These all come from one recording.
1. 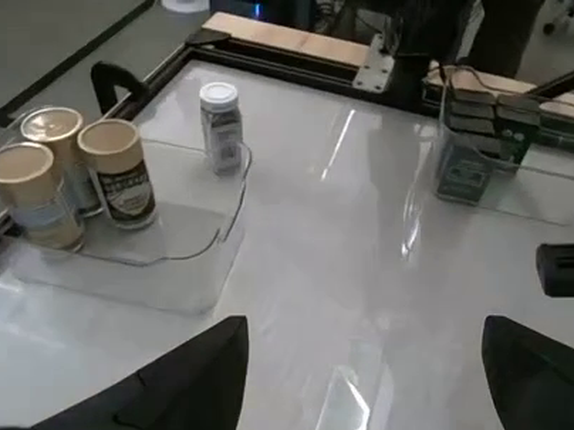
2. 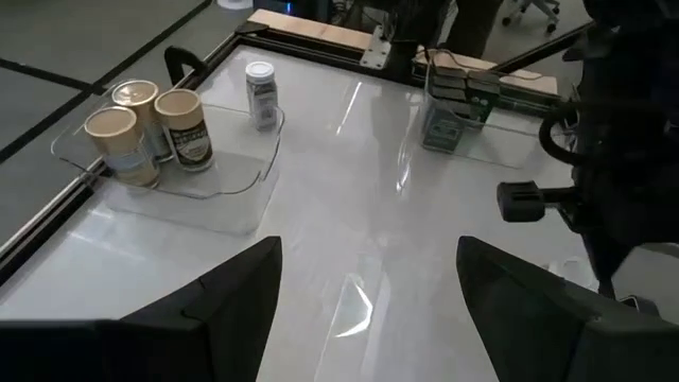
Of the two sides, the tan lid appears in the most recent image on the left.
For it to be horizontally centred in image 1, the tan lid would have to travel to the right.
